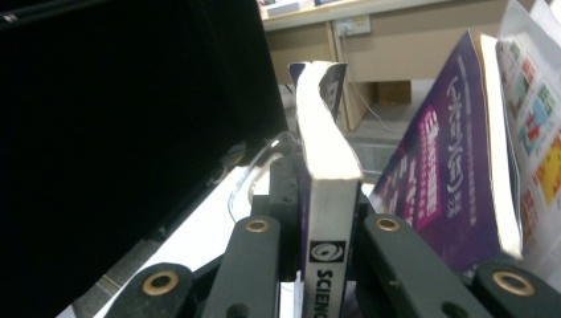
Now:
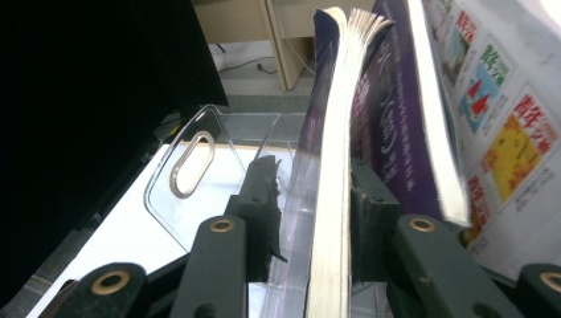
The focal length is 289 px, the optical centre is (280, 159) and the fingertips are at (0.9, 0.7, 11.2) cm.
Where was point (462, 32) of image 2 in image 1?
[525, 75]
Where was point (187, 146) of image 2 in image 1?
[260, 169]
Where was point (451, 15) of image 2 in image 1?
[518, 61]
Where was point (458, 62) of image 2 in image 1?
[520, 100]
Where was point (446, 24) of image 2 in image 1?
[514, 69]
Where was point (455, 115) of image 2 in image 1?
[515, 144]
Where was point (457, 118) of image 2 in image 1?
[516, 145]
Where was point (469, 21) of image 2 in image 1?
[530, 66]
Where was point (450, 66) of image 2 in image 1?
[514, 104]
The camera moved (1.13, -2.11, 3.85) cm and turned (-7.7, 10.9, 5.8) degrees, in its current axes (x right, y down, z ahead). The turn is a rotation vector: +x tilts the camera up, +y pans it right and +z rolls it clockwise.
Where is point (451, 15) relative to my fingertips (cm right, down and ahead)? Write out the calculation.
Same point in image 1: (518, 61)
Lens distortion: small, but the parallax is too slight for a reliable depth
Depth ≈ 12.4 cm
Right of the camera ≈ 7.5 cm
Down from the camera ≈ -6.3 cm
Offset = (right, down, depth) - fingertips = (7.5, -6.3, 12.4) - (0.9, 0.7, 11.2) = (6.6, -7.0, 1.2) cm
Would closing now pinch that exact spot? no
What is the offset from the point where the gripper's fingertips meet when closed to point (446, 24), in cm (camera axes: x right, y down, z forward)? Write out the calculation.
Same point in image 1: (514, 69)
Lens distortion: small, but the parallax is too slight for a reliable depth
Depth ≈ 13.1 cm
Right of the camera = (x - centre x) · depth / focal length = (446 - 280) · 13.1 / 289 = 7.5 cm
Down from the camera = (y - centre y) · depth / focal length = (24 - 159) · 13.1 / 289 = -6.1 cm
Offset = (right, down, depth) - fingertips = (7.5, -6.1, 13.1) - (0.9, 0.7, 11.2) = (6.6, -6.8, 1.9) cm
Would closing now pinch that exact spot? no
